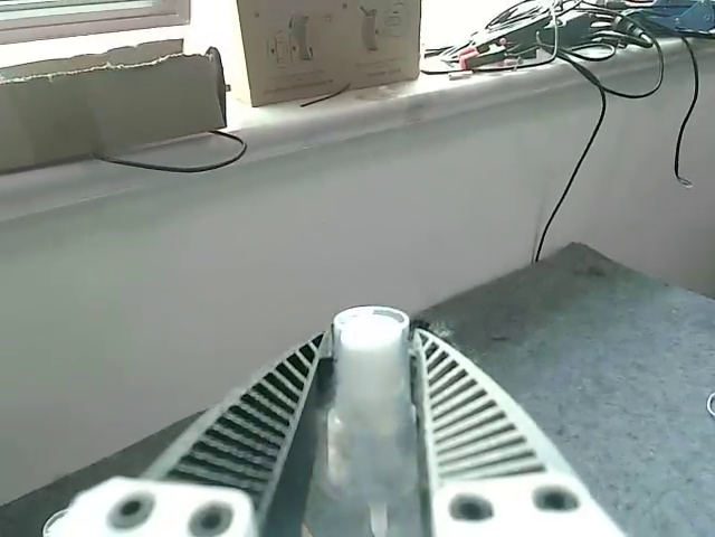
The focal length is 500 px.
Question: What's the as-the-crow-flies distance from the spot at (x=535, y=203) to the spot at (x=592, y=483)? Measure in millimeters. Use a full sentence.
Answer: The actual distance between the spot at (x=535, y=203) and the spot at (x=592, y=483) is close to 381mm.

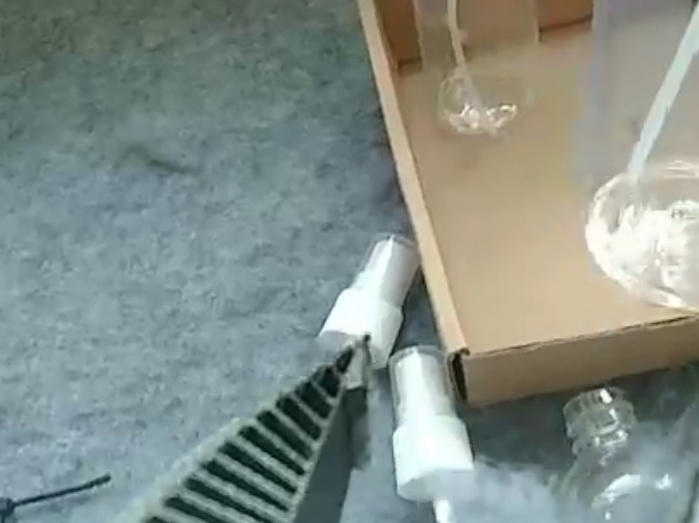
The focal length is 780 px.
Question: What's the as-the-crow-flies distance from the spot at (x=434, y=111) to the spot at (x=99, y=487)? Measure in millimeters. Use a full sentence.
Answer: The actual distance between the spot at (x=434, y=111) and the spot at (x=99, y=487) is close to 179mm.

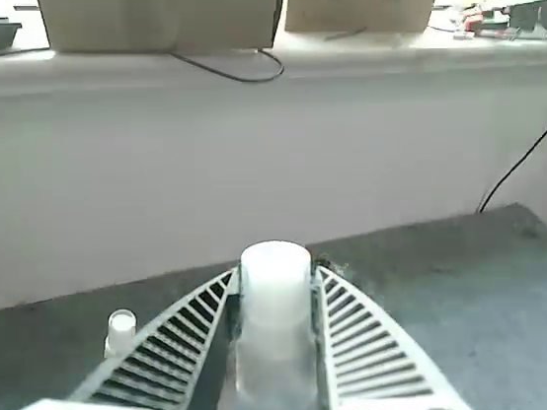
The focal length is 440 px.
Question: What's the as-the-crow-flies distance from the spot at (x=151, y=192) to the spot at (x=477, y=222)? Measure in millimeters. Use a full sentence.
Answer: The actual distance between the spot at (x=151, y=192) and the spot at (x=477, y=222) is close to 510mm.

